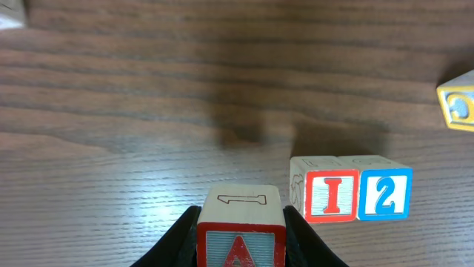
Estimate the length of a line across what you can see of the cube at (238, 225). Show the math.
Real size ≈ 2.9 cm
Endpoints: (197, 225), (285, 225)
Apparent size = 285 - 197 = 88 px
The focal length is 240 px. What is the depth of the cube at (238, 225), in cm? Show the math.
Distance from the camera = focal length × real size / apparent size = 240 × 2.9 / 88 = 7.9 cm
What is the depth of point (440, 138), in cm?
16.1
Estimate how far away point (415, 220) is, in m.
0.169
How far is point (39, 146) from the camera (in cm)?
14.4
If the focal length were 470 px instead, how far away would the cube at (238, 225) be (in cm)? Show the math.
Distance from the camera = focal length × real size / apparent size = 470 × 2.9 / 88 = 15.5 cm
